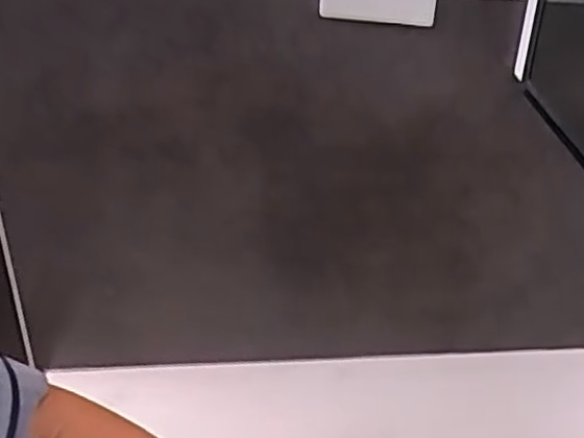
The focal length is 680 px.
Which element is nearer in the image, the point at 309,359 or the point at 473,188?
the point at 473,188

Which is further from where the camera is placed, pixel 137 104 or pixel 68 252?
pixel 68 252

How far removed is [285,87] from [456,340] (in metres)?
0.32

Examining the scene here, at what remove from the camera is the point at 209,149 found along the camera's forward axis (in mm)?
540

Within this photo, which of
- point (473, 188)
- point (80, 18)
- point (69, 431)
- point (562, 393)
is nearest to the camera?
point (69, 431)

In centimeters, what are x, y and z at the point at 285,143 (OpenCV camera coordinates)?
(-0.4, -5.9, 53.4)

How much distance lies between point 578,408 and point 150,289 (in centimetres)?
40.4

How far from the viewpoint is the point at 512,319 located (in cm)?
65.1

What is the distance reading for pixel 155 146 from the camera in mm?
539

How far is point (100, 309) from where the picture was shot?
2.071 ft

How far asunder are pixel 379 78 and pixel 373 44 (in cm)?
2.6

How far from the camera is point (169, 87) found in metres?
0.51

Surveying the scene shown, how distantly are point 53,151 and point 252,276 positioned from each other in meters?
0.19

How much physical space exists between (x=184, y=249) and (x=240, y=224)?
0.05m

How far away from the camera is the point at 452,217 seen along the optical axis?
58.1 cm

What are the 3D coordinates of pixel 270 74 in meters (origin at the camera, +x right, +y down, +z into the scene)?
(-0.014, -0.106, 0.509)

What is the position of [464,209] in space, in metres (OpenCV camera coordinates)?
(0.149, -0.008, 0.576)

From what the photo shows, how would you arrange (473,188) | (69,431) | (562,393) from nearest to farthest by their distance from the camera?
(69,431) → (473,188) → (562,393)

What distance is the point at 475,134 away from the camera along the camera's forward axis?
0.52 metres

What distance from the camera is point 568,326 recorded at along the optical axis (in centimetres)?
66.2

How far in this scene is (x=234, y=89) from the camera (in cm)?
51.1

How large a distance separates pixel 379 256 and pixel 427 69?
0.18 meters

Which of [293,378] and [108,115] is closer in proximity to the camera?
[108,115]
